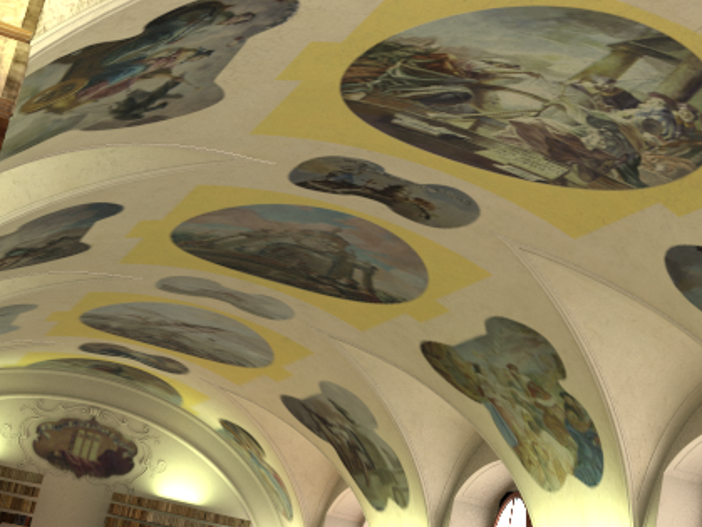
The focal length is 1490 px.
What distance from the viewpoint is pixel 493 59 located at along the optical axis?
14.3 meters

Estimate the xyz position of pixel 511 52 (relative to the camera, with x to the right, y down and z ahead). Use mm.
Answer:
(1532, -2011, 14072)

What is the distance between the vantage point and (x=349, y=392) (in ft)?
94.1

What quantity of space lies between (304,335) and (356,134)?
10539 mm

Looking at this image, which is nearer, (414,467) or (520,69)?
(520,69)

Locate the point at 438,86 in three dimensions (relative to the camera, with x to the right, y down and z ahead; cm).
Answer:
(89, -181, 1518)

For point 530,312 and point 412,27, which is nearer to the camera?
point 412,27

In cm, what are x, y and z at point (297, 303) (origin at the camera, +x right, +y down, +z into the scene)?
(-89, 68, 2541)

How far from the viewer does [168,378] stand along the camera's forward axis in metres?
35.0

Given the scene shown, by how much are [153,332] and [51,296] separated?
402 centimetres

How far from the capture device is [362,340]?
2578 cm

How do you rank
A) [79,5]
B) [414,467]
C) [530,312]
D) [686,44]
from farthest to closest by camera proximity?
[414,467] → [530,312] → [686,44] → [79,5]

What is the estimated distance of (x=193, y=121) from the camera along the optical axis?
16.2 meters

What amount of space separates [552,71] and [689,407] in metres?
8.41

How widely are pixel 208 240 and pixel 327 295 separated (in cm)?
264

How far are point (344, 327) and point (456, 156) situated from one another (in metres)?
8.87

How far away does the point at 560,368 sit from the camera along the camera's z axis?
2154cm

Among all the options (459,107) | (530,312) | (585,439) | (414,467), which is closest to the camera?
(459,107)

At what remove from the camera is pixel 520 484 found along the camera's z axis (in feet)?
81.2

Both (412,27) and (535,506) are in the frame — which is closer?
(412,27)

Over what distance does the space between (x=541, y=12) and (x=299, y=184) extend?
21.8 ft

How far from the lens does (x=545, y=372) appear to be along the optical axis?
22.0 m

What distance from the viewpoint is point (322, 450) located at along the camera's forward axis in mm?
32583
